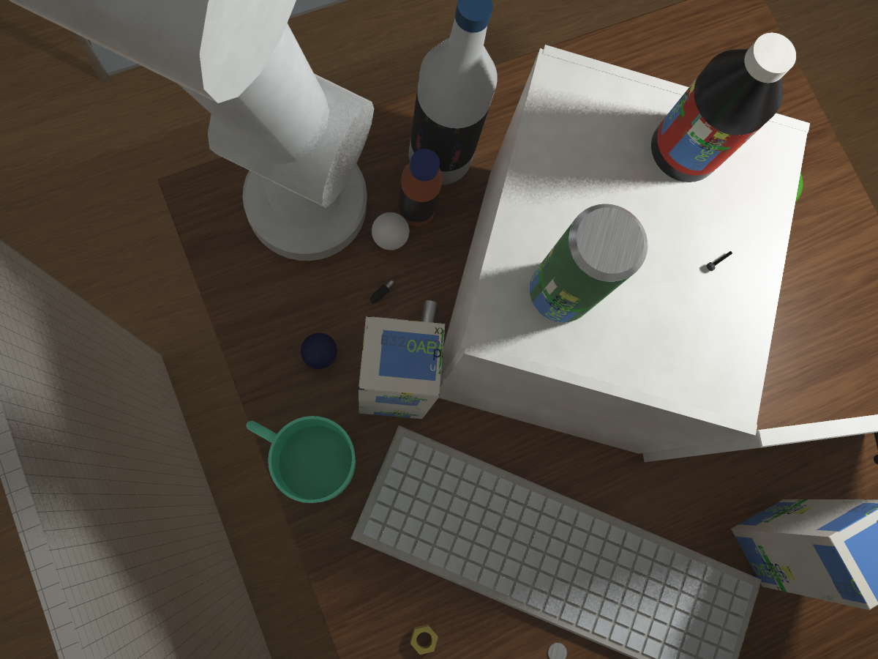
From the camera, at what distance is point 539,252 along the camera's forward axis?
25.91 inches

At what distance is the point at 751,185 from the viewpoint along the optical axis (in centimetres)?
68.9

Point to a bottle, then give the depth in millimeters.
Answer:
(420,187), 839 millimeters

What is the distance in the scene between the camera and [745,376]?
2.143 ft

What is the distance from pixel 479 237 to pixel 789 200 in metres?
0.29

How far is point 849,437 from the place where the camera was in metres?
0.94

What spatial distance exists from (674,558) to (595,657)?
136 millimetres

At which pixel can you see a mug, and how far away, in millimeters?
(309, 458), 873 millimeters

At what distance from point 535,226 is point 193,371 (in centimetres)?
119.6

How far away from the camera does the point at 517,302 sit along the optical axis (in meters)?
0.65

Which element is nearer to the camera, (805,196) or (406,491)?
(406,491)

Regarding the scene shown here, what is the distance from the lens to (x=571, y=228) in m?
0.53

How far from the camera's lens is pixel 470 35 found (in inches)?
27.14

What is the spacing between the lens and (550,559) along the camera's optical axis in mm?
863

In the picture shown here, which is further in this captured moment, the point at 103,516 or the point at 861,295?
the point at 861,295

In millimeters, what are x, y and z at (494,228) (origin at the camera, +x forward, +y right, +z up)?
(659, 45, 82)

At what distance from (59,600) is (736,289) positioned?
0.65m

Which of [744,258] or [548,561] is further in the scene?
[548,561]

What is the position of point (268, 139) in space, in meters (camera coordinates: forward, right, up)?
(0.615, -0.130, 0.145)
